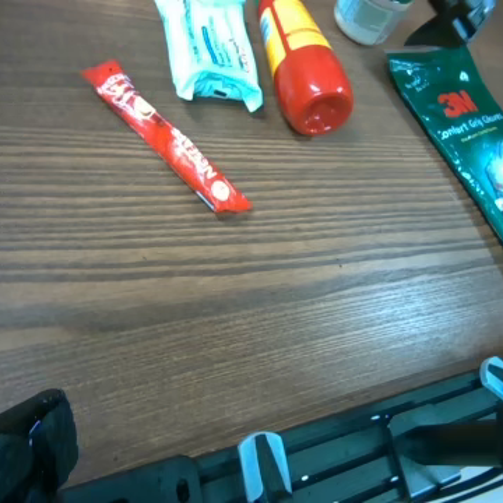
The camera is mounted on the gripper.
For alignment with the packet @ (x=210, y=46), the direction of travel is left.
In the left-right direction, the red sachet is displaced from the claw by 88 mm left.
To be aimed dead at the packet @ (x=210, y=46), I should move in my camera view up.
For the fingertips to be even with the red sachet, the arm must advance 259 mm.
Along the tool axis, the packet @ (x=210, y=46) sits beyond the tool tip by 322 mm.
